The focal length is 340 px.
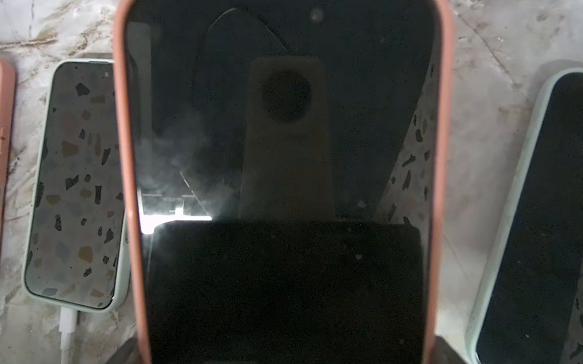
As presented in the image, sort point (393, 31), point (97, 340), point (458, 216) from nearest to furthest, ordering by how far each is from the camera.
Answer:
point (393, 31), point (458, 216), point (97, 340)

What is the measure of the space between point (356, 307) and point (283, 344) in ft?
0.068

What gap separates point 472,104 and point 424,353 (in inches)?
5.53

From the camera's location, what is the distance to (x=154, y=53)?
75mm

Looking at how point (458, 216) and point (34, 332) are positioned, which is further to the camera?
point (34, 332)

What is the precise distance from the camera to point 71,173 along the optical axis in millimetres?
220

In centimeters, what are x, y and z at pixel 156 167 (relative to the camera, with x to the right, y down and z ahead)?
(-3.2, -0.3, 8.0)

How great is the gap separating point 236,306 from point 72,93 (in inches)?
8.09

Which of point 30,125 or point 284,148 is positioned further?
point 30,125

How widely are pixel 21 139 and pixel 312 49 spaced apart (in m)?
0.258

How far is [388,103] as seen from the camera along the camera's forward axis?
78 mm

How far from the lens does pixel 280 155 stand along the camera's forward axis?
0.081 meters

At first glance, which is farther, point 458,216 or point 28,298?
point 28,298

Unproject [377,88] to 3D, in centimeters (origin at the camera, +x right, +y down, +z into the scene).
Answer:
(1.9, -2.0, 7.8)

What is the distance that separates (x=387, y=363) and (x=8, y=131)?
0.281 m

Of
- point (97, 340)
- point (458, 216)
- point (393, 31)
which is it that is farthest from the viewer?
point (97, 340)

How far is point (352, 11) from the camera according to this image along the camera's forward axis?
0.244 ft

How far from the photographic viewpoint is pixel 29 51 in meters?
0.244

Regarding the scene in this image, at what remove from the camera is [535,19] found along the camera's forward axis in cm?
18.1

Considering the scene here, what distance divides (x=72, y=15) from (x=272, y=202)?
247 mm

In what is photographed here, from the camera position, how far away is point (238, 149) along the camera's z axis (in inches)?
3.17

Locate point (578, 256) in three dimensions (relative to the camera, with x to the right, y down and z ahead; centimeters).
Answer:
(13.4, 3.2, 16.5)

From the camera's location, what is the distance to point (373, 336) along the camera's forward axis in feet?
0.290
